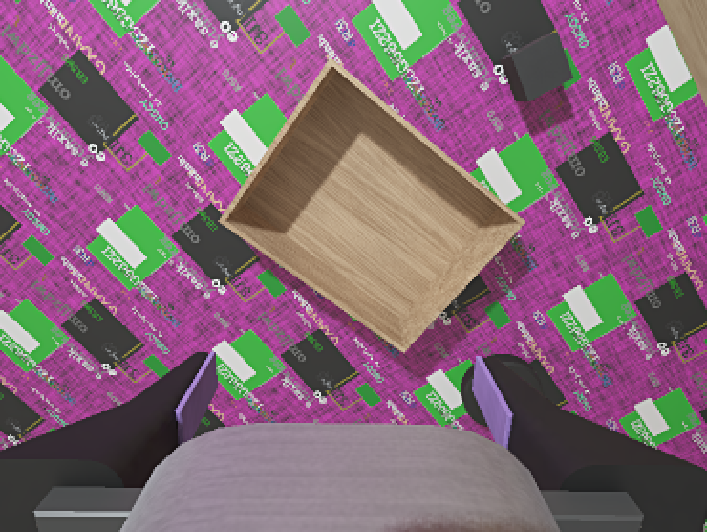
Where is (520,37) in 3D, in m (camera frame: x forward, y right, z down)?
(0.423, 0.149, -0.202)

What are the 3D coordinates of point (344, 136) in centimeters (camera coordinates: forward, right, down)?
(45.4, -0.7, -12.2)

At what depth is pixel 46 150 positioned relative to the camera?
0.471 metres

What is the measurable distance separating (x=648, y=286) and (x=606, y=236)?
77 millimetres

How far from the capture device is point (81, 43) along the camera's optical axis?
43.8 centimetres

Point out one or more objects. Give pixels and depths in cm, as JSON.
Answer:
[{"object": "bin", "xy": [369, 211], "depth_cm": 47.7}, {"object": "cube", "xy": [537, 67], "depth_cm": 39.5}]

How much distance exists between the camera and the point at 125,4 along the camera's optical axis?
1.398 ft

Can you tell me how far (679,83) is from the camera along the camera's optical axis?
43.1 cm

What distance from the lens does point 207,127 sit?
0.458m

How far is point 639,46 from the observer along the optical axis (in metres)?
0.422

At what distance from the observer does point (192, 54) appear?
1.435ft

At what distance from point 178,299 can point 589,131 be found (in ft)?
1.483

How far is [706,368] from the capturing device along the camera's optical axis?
0.527 meters
